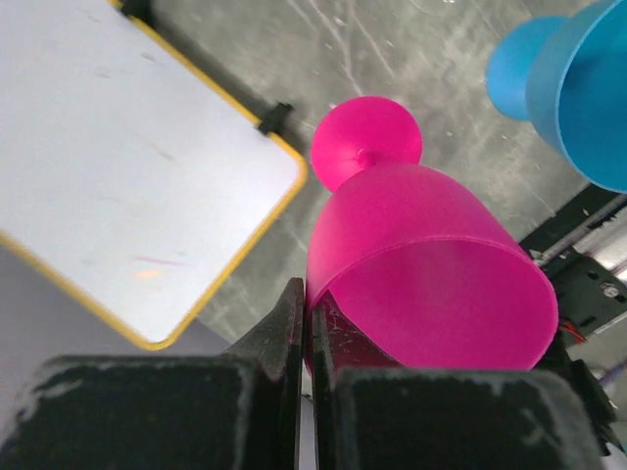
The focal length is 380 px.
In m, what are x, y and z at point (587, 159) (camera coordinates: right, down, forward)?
(0.139, -0.040, 0.192)

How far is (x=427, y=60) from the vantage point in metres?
0.307

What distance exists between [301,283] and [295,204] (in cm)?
26.0

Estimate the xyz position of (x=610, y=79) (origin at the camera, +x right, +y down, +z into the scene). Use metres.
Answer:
(0.172, -0.091, 0.219)

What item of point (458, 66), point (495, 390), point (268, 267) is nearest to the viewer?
point (495, 390)

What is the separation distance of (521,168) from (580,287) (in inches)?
5.05

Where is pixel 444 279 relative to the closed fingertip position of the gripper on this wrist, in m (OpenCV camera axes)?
(0.059, 0.000, 0.026)

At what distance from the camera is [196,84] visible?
1.071 feet

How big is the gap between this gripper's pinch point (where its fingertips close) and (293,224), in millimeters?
254

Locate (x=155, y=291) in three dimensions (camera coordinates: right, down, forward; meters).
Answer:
(-0.133, 0.045, 0.323)

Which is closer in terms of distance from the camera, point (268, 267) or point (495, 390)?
point (495, 390)

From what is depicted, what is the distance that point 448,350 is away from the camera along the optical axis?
158 millimetres

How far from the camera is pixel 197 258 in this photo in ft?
1.073

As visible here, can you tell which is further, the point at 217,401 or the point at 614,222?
the point at 614,222

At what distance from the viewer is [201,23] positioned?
0.334 meters

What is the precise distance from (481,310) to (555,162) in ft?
0.758

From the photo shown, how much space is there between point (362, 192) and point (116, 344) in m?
0.412

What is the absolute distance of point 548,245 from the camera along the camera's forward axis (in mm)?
353

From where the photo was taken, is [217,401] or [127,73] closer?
[217,401]

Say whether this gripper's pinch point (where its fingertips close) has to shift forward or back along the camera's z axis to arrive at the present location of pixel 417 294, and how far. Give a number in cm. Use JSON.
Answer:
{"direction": "forward", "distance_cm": 3.0}

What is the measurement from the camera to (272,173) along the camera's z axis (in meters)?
0.334

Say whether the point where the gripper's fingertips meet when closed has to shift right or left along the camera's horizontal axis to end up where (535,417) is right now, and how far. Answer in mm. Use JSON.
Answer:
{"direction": "right", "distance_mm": 17}

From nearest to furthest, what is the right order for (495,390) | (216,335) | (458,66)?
(495,390), (458,66), (216,335)

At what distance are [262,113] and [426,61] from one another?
15.0cm

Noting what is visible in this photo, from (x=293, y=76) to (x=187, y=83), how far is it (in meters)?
0.091

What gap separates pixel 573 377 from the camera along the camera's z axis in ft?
0.898

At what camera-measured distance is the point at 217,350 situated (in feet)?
1.648
